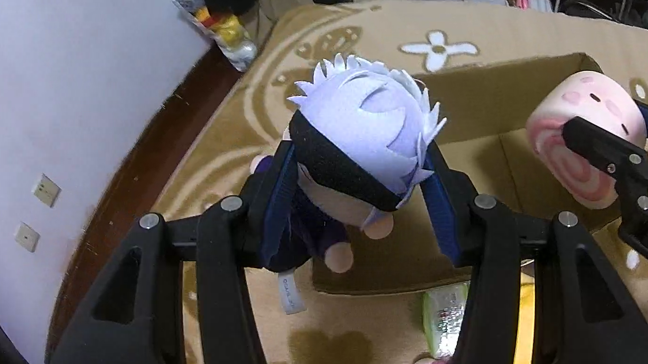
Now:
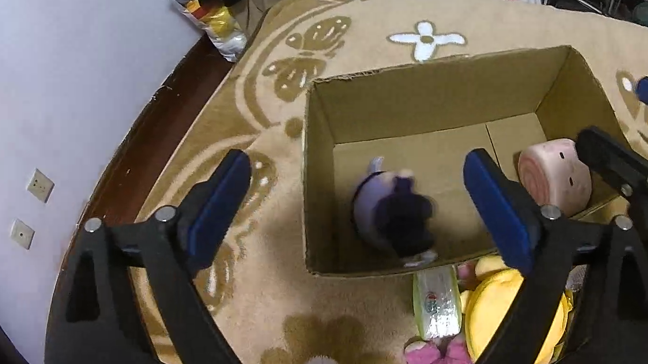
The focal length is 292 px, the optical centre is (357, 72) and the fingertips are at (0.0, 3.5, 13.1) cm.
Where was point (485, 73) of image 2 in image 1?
[498, 83]
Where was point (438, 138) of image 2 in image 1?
[451, 149]
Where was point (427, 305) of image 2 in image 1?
[438, 323]
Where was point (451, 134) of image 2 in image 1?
[465, 146]
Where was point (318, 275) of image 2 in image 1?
[324, 293]
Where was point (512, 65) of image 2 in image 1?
[525, 74]
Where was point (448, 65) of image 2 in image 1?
[460, 74]
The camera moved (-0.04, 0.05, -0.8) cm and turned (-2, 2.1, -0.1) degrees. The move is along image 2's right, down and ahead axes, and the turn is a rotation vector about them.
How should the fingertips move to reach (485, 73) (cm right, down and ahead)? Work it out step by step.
In image 1: (498, 83)
Lens distortion: small
Without the rotation = (498, 83) rotated by (2, -2.1, 0.1) degrees = (485, 73)
Disparity in x = 485 − 485 = 0 px, too small to triangulate
Depth by eye ≈ 23.6 cm
Right of the camera ≈ 11.1 cm
Down from the camera ≈ 0.1 cm
From the fingertips = (right, down, depth) − fingertips = (11.1, 0.1, 23.6) − (0.0, 3.5, 13.1) = (11.1, -3.4, 10.5) cm
Between the fingers? no
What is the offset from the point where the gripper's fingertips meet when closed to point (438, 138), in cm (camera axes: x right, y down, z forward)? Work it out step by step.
In image 1: (451, 149)
Lens distortion: small
Without the rotation = (451, 149) rotated by (2, -2.1, 0.1) degrees = (438, 138)
Disparity in x = 438 − 438 = 0 px, too small to triangulate
Depth by eye ≈ 29.5 cm
Right of the camera ≈ 8.6 cm
Down from the camera ≈ 7.0 cm
From the fingertips = (right, down, depth) − fingertips = (8.6, 7.0, 29.5) − (0.0, 3.5, 13.1) = (8.6, 3.5, 16.4) cm
Between the fingers? no
